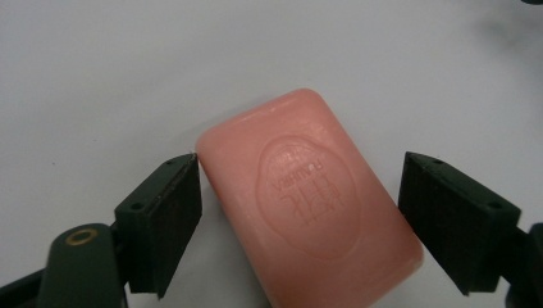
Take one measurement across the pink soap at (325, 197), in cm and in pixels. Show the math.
Physical size ~ 5.3 cm
Opposite edges: (241, 241), (372, 174)
Apparent size = sqrt((372 - 241)**2 + (241 - 174)**2) = 147 px
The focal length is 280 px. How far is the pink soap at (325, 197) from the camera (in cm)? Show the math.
Depth = focal length * physical size / apparent size = 280 * 5.3 / 147 = 10.1 cm
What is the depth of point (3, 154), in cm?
11.9
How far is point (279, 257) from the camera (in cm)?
9.0
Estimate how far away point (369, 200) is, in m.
0.10
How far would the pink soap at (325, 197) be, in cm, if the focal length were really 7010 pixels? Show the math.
Depth = focal length * physical size / apparent size = 7010 * 5.3 / 147 = 252.7 cm
